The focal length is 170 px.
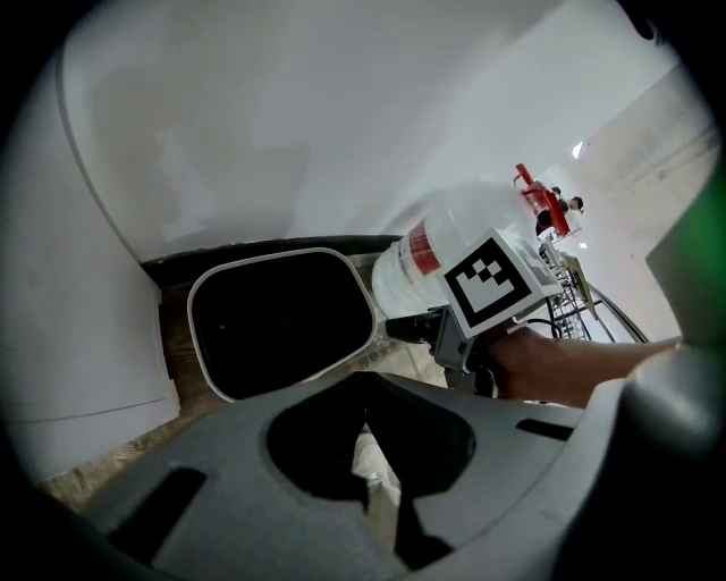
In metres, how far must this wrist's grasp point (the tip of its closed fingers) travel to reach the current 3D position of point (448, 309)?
0.094

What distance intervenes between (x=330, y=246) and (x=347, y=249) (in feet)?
0.232

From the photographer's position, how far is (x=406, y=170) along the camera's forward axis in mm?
310

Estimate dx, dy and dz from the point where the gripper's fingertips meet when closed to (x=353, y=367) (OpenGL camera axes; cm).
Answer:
(-3.3, -15.2, -33.2)

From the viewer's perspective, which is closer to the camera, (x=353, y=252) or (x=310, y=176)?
(x=310, y=176)

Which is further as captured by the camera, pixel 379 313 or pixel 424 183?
pixel 379 313

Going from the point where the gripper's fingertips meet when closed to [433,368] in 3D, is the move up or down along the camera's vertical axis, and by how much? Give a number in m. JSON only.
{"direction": "down", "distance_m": 0.228}

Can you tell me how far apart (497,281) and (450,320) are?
0.055 metres

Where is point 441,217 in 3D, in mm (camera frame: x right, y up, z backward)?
(185, 174, -362)

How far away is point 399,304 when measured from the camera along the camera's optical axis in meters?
0.494

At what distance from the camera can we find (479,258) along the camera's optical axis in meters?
0.128

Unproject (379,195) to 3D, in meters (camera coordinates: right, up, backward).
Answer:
(0.038, 0.218, -0.358)

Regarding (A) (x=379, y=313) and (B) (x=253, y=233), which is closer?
(B) (x=253, y=233)

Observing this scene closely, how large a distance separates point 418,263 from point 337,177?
0.265 meters

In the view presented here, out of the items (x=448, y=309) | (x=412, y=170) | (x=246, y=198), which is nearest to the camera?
(x=448, y=309)

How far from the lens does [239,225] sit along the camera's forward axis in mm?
266

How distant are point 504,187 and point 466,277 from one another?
331mm

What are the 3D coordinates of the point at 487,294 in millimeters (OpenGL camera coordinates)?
(100, -2, -121)

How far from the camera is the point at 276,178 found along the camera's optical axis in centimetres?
22.0

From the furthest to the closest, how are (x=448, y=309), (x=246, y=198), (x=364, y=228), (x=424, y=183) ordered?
1. (x=364, y=228)
2. (x=424, y=183)
3. (x=246, y=198)
4. (x=448, y=309)

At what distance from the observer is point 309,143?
190mm

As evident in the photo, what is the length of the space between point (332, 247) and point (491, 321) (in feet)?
1.449

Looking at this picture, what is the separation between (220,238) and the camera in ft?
0.879

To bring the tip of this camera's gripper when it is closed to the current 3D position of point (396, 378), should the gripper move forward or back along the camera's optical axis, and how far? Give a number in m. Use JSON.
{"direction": "back", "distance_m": 0.020}

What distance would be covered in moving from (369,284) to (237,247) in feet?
1.308

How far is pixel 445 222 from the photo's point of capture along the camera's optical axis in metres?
0.350

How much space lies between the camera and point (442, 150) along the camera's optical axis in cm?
27.7
